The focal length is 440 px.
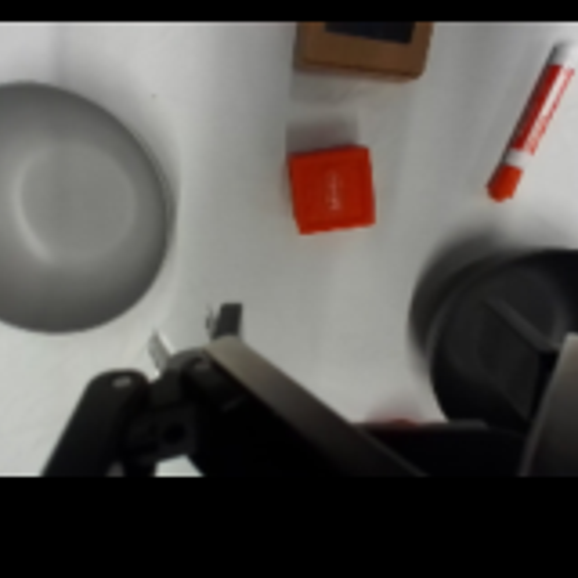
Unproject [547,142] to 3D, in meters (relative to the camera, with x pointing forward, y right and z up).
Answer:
(0.354, 0.209, 0.119)

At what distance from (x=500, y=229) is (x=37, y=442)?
0.46 metres

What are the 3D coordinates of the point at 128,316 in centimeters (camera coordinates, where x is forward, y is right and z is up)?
(38.2, -14.2, -2.4)

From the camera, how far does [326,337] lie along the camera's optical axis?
39.9cm

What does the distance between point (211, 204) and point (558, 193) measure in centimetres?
28.9

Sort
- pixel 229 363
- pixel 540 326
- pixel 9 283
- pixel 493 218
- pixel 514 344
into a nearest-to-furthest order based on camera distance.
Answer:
pixel 229 363, pixel 514 344, pixel 9 283, pixel 493 218, pixel 540 326

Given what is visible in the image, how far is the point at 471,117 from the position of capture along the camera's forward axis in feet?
1.13

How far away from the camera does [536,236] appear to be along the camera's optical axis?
14.95 inches

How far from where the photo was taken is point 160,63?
318mm

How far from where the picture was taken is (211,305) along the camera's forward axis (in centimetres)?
38.3

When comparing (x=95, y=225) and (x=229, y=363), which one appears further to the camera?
(x=95, y=225)

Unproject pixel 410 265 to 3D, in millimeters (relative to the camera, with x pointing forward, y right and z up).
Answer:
(382, 104, 21)

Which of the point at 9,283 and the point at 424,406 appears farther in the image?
the point at 424,406

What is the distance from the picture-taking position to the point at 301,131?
1.115ft

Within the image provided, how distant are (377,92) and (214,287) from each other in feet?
0.68

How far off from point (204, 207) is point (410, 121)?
0.18 meters

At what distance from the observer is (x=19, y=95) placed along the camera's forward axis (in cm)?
27.9

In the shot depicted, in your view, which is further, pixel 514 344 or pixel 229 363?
pixel 514 344

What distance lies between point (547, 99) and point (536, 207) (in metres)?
0.09

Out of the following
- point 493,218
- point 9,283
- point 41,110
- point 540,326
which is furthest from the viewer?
point 540,326

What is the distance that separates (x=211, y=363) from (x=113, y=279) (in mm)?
278

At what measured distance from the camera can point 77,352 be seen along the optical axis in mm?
391

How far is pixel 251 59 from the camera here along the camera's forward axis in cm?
32.1
